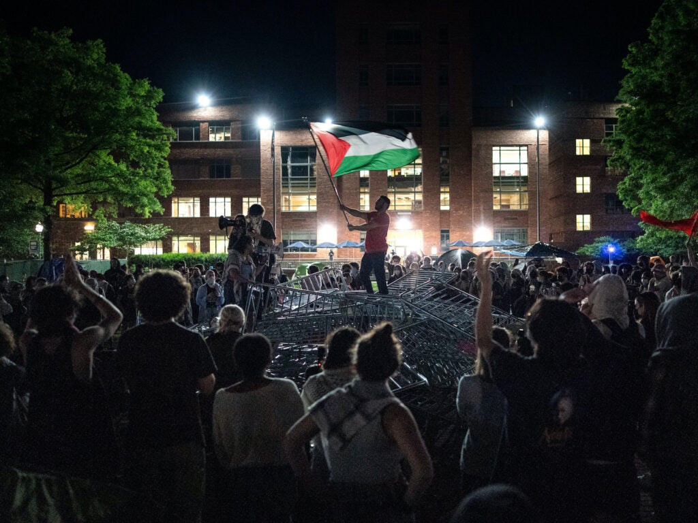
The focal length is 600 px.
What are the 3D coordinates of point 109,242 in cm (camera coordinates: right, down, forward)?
(-1768, -138, 4397)

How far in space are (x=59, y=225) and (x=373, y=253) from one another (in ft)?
178

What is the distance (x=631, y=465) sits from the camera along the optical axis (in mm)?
3498

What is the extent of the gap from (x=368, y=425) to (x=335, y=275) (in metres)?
8.64

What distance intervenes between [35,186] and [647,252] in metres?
36.5

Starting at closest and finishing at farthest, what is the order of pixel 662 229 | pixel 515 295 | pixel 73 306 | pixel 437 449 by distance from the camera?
pixel 73 306
pixel 437 449
pixel 515 295
pixel 662 229

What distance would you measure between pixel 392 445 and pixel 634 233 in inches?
2113

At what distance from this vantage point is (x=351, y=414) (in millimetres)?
2762

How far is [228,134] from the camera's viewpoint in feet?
185

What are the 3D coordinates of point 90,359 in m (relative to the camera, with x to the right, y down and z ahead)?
(-1.43, 0.54, 3.30)

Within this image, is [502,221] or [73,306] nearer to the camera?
[73,306]

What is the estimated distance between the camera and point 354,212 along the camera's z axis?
8.48 m

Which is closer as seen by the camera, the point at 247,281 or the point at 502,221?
the point at 247,281

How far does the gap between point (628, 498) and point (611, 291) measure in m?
1.70

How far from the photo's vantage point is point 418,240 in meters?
51.8

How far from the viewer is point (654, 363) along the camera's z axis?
12.4 ft

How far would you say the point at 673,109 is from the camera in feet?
81.6

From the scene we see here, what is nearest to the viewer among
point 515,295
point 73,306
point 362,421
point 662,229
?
point 362,421

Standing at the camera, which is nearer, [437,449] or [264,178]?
[437,449]

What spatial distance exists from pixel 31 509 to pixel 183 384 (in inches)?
36.8

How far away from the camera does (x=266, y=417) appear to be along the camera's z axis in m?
3.29

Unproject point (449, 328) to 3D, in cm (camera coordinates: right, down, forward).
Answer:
(100, 67, 595)

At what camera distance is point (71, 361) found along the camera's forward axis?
10.8 ft
